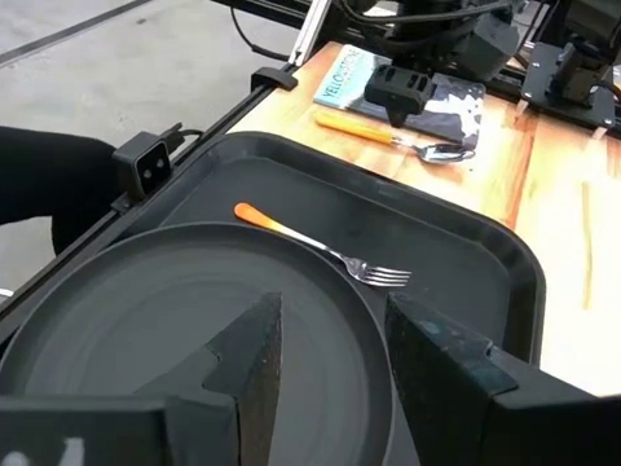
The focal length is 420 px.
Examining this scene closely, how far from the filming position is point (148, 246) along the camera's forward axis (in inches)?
13.37

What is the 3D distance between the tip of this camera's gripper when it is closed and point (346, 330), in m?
0.220

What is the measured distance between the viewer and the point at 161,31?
221.6 cm

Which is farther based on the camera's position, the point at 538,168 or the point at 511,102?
the point at 511,102

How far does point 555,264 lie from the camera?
0.416 metres

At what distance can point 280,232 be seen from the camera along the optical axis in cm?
39.2

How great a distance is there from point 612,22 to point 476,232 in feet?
1.074

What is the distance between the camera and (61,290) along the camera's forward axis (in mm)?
301

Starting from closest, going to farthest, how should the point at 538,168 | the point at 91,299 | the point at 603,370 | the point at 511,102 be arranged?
1. the point at 91,299
2. the point at 603,370
3. the point at 538,168
4. the point at 511,102

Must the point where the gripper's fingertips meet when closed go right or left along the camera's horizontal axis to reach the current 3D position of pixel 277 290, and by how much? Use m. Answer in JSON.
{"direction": "left", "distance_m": 0.035}

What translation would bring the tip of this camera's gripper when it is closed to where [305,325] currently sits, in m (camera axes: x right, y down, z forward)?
(-0.012, 0.054, 0.219)

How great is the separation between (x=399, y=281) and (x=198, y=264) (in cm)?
17.6

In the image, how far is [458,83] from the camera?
61.4cm

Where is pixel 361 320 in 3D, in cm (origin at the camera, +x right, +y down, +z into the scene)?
(3.8, 6.6, 31.8)

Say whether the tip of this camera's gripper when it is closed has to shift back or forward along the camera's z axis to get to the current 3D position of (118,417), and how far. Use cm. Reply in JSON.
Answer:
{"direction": "back", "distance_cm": 7.5}

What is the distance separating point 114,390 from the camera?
0.280m

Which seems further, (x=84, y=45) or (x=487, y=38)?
(x=84, y=45)

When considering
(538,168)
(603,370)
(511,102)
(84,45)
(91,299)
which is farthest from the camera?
(84,45)

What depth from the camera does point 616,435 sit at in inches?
1.57

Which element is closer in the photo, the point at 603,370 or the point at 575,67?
the point at 603,370

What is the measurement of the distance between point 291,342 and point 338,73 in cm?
41.1

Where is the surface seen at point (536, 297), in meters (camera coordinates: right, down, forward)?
(0.194, 0.055, 0.362)

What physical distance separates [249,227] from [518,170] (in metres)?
0.346

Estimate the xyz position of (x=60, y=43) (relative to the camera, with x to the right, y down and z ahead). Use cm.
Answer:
(-123.4, -93.3, 201.7)

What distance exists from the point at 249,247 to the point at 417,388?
283 millimetres

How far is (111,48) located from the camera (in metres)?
2.040

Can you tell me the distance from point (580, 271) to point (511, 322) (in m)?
0.115
